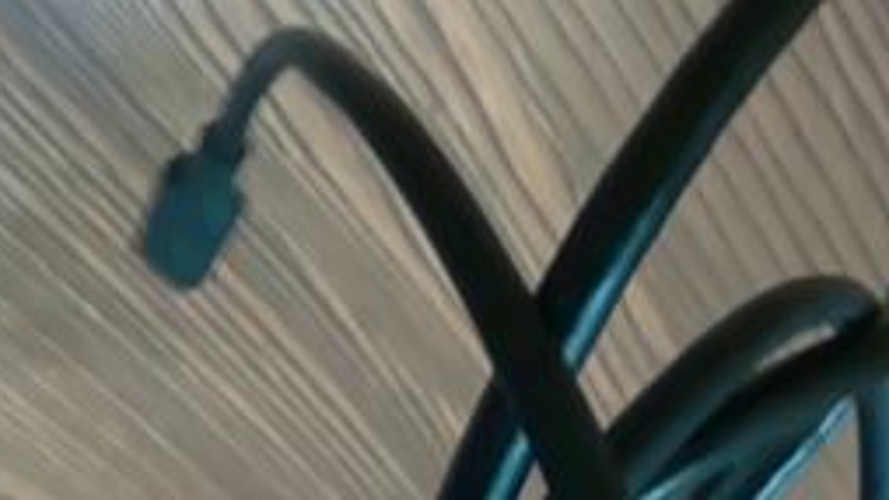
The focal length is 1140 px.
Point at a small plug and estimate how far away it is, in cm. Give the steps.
Position in the image: (197, 201)
Opposite edges: (161, 275), (219, 159)
Span in pixels = √((219 − 161)² + (275 − 159)²) = 130 px
Real span ≈ 3.3 cm
Distance = focal length × real span ÷ span in pixels = 1140 × 3.3 ÷ 130 = 28.9 cm
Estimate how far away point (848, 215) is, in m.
0.362
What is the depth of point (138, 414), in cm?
30.1
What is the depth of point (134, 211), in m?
0.267
